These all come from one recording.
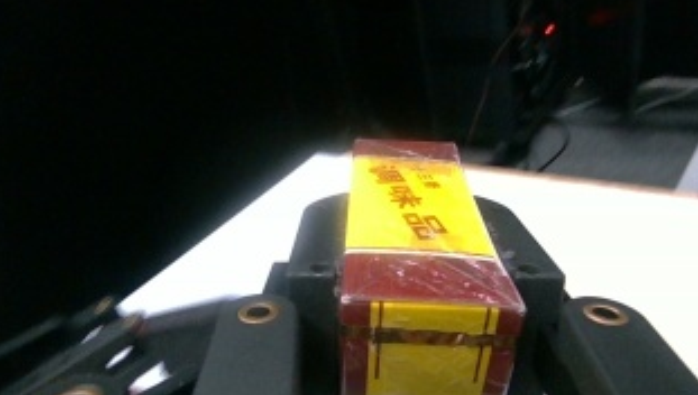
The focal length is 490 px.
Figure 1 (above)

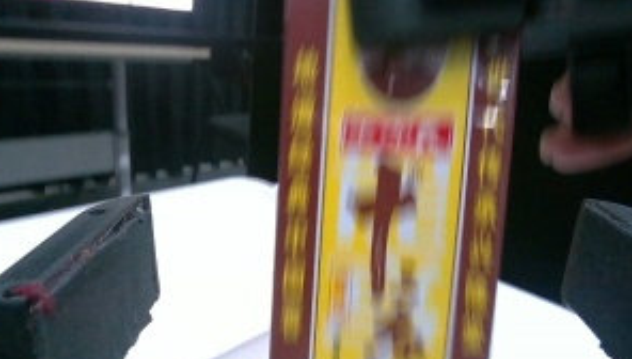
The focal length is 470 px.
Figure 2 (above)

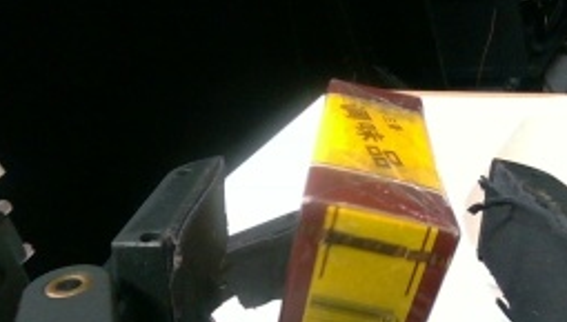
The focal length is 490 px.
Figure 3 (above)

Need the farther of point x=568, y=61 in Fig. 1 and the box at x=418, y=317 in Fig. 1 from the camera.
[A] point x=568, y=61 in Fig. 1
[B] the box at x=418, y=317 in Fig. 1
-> [A] point x=568, y=61 in Fig. 1
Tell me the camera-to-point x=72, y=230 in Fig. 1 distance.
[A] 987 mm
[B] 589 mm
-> [A] 987 mm
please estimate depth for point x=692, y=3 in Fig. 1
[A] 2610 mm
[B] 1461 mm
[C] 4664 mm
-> [B] 1461 mm
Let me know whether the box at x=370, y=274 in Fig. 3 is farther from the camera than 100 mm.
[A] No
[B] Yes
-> [A] No
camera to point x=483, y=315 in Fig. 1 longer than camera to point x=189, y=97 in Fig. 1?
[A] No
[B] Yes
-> [A] No
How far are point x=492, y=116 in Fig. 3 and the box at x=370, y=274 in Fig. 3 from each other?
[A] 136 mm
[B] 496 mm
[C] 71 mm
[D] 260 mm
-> [B] 496 mm
